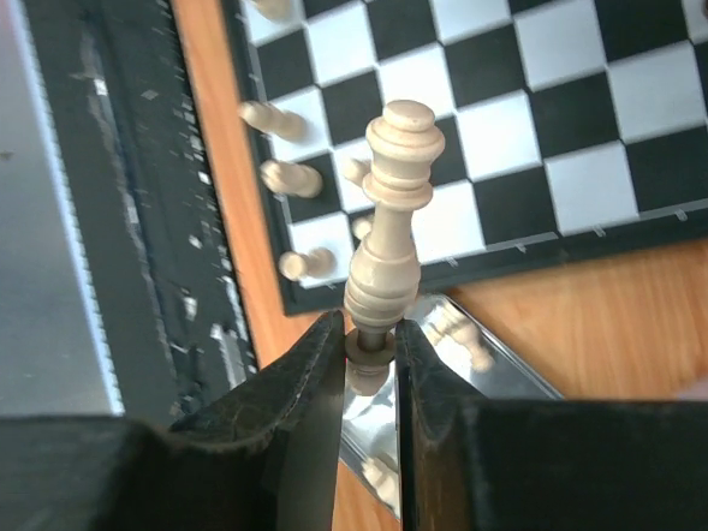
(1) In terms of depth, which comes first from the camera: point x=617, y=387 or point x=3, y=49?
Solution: Point x=617, y=387.
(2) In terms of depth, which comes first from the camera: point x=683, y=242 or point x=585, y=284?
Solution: Point x=683, y=242.
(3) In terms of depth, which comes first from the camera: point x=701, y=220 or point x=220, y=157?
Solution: Point x=701, y=220.
